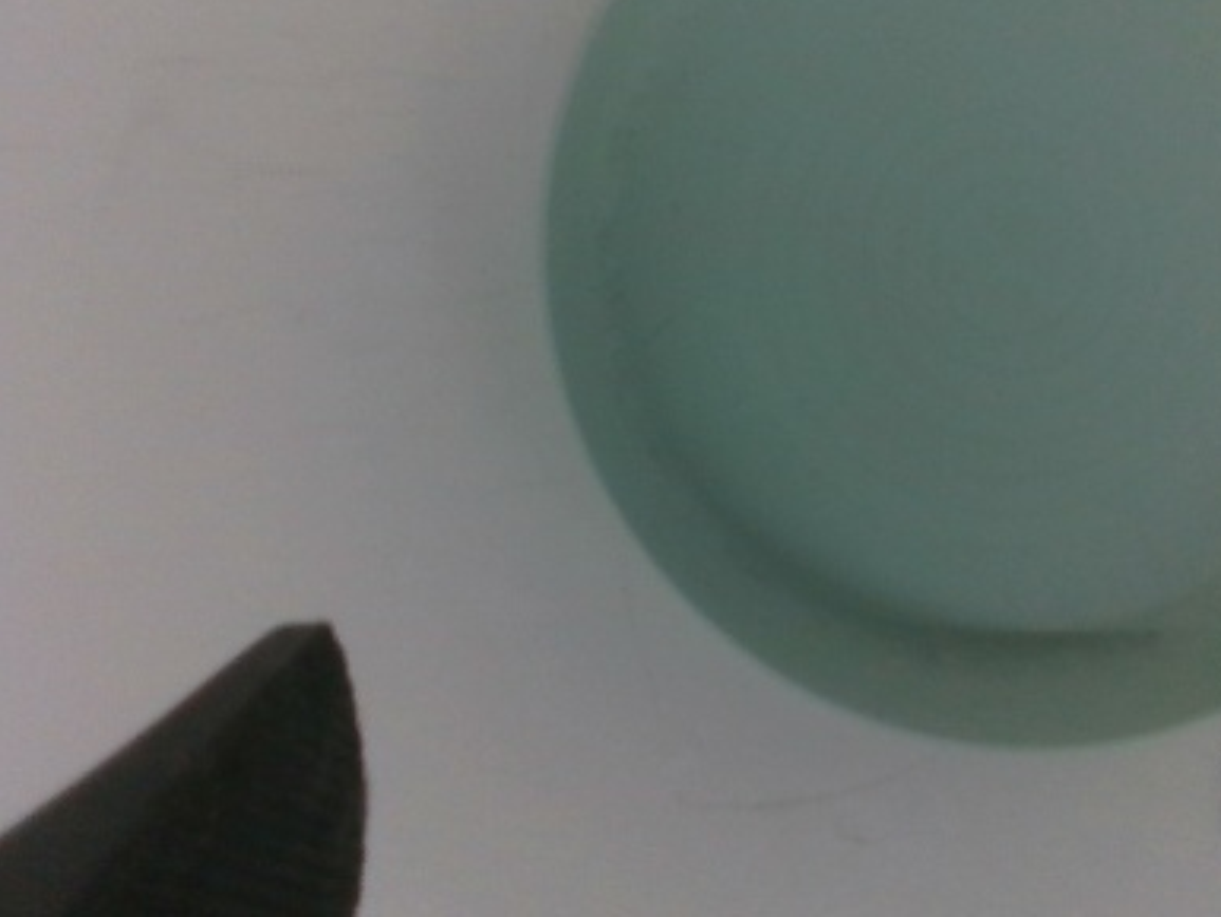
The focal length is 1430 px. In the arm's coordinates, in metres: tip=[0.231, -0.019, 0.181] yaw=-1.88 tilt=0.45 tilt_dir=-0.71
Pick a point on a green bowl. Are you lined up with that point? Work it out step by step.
Green bowl: pixel (1019, 252)
Spot straight below the gripper: (639, 553)
Gap right in the image ≈ 0.075 m
Gap up in the image ≈ 0.054 m
Image right, in the arm's axes = (cos(yaw), sin(yaw)) = (cos(-1.88), sin(-1.88)) = (-0.304, -0.953)
Image up, in the arm's axes = (-sin(yaw), cos(yaw)) = (0.953, -0.304)
Move = gap right × image right + gap up × image up = 0.075 × (-0.304, -0.953) + 0.054 × (0.953, -0.304) = (0.029, -0.088) m
Target = tip + move = (0.231, -0.019) + (0.029, -0.088) = (0.260, -0.107) m
Distance to move = √(0.029² + (-0.088)²) = 0.093 m
Lined up (within 0.02 m)? 0.093 ≥ 0.02, so no
